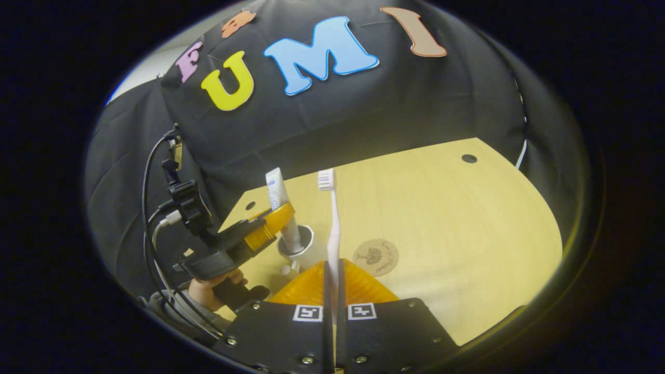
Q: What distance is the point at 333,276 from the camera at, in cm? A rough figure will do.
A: 12
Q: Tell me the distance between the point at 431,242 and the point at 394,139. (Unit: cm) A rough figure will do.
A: 43
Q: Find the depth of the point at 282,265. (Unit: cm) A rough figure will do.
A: 36
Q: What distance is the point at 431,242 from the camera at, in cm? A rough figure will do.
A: 27
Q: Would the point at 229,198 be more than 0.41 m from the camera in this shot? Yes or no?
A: Yes.
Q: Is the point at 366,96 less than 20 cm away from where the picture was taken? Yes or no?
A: No.
